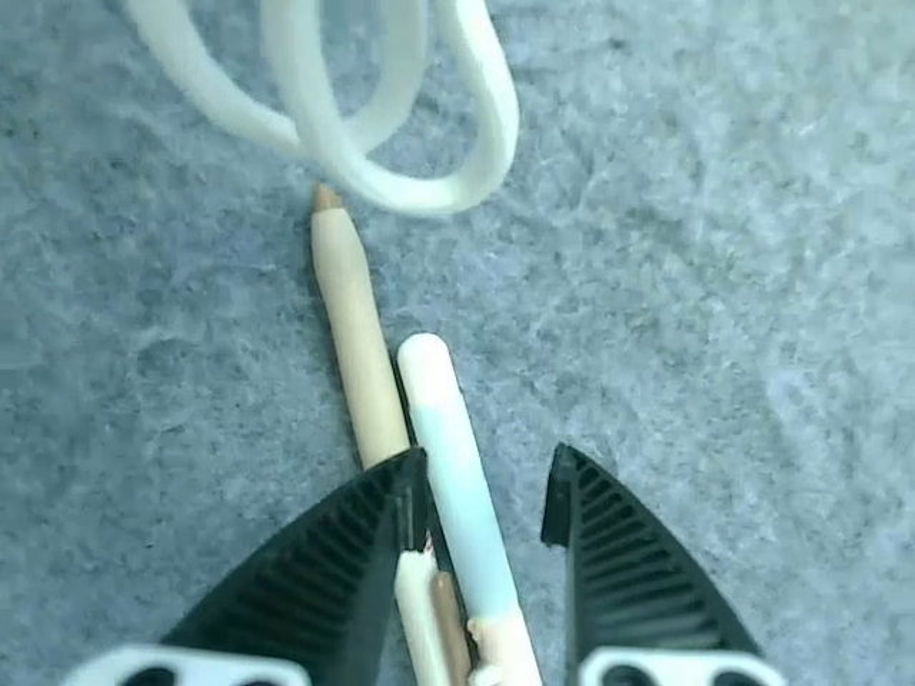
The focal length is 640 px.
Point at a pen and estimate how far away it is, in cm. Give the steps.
Position in the image: (439, 415)
Opposite edges: (441, 519), (492, 505)
Size in pixels = sqrt((492 - 441)**2 + (519 - 505)**2) = 53 px
True size ~ 1.2 cm
Depth = focal length * true size / size in pixels = 640 * 1.2 / 53 = 14.5 cm
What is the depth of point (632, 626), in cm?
8.2
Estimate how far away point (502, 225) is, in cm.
14.2
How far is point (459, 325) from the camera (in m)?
0.145
